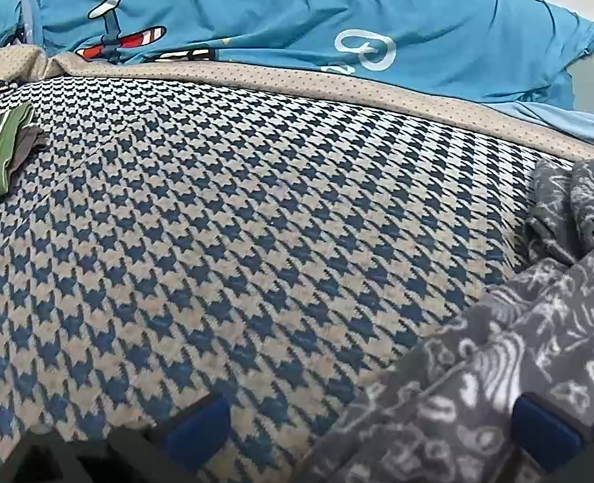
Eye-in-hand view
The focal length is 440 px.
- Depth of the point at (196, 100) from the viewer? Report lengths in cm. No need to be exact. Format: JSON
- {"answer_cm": 47}
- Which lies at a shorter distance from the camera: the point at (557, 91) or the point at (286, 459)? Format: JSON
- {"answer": "point at (286, 459)"}
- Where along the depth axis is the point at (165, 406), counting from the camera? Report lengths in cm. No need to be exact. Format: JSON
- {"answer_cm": 18}
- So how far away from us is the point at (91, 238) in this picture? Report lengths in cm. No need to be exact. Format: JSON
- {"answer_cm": 28}
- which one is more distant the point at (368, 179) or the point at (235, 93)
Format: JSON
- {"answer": "point at (235, 93)"}
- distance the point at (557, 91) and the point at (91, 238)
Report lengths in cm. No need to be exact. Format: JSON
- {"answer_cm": 49}
